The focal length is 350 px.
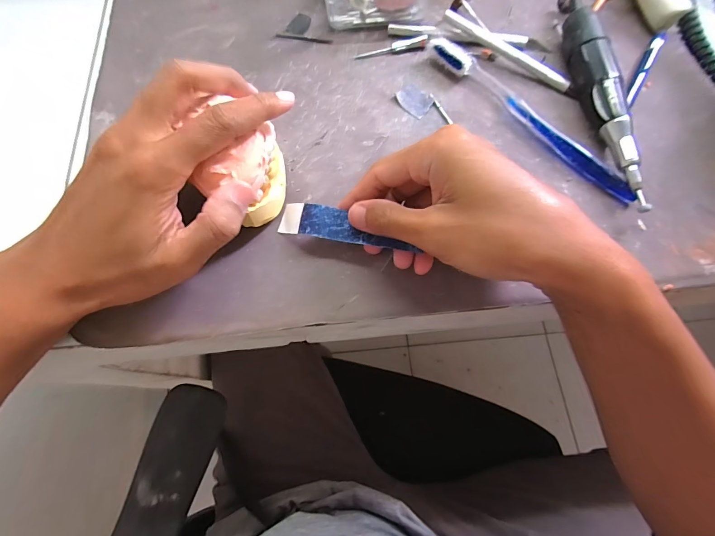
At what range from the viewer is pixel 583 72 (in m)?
0.271

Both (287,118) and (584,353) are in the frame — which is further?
(287,118)

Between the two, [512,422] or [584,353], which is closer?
[584,353]

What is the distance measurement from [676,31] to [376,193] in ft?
1.087

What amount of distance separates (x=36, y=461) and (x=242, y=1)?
70.7 cm

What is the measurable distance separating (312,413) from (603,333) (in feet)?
1.276

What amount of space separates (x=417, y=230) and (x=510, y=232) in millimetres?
45

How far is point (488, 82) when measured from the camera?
285 millimetres

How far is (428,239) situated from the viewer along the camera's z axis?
0.182m

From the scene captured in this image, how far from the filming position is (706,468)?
0.175 m

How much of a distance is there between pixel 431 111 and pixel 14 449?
70.8 cm

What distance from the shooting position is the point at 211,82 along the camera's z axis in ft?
0.638

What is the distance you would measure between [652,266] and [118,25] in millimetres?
453

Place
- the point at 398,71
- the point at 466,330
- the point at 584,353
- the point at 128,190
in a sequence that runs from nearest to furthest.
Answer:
the point at 128,190, the point at 584,353, the point at 398,71, the point at 466,330

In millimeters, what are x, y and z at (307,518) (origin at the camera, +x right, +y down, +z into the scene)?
(-48, 241, 339)

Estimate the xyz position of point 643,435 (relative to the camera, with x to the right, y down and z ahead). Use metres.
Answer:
(0.157, 0.092, 0.194)

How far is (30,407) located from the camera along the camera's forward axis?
0.522 meters

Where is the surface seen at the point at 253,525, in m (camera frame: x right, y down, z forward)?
(-0.113, 0.280, 0.382)

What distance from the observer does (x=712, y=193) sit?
25.3 cm

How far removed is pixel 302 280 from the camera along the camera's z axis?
0.227 m

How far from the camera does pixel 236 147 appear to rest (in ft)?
0.626

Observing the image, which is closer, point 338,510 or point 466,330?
point 338,510

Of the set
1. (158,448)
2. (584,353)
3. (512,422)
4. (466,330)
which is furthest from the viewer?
(466,330)
